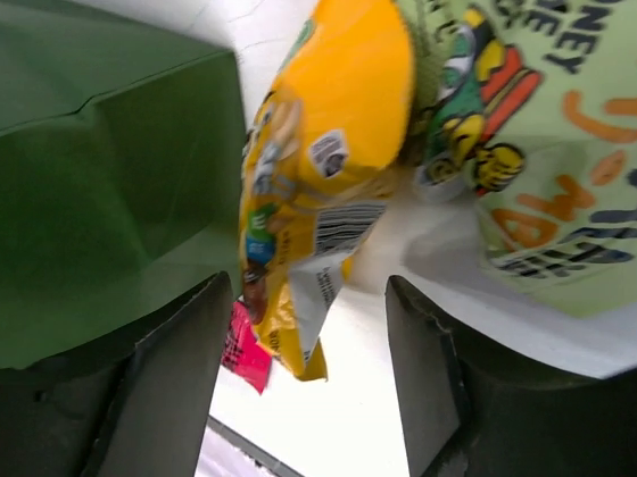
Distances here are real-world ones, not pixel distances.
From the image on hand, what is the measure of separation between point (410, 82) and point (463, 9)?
0.01 metres

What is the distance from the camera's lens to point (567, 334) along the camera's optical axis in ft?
0.42

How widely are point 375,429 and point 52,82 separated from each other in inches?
8.56

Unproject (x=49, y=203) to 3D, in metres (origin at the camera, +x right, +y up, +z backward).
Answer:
(-0.075, 0.010, -0.124)

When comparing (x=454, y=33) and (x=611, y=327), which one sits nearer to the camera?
(x=454, y=33)

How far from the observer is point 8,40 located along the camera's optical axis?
135mm

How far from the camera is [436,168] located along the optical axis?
0.09m

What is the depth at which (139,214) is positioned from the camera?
5.81 inches

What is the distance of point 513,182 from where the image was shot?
0.280 ft

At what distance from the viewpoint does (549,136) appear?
75 mm

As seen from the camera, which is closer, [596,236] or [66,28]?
[596,236]

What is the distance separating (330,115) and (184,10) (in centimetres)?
10.0

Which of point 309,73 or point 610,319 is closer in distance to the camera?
point 309,73

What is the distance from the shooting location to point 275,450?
394mm

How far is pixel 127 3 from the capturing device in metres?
0.17

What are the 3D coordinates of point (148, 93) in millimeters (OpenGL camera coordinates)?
(-51, 43, -133)

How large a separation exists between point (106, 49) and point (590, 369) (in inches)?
7.04

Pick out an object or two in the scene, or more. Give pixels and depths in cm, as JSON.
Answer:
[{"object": "yellow candy pack", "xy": [308, 174], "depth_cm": 9.2}, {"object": "light-green packet", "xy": [554, 127], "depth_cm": 7.5}]
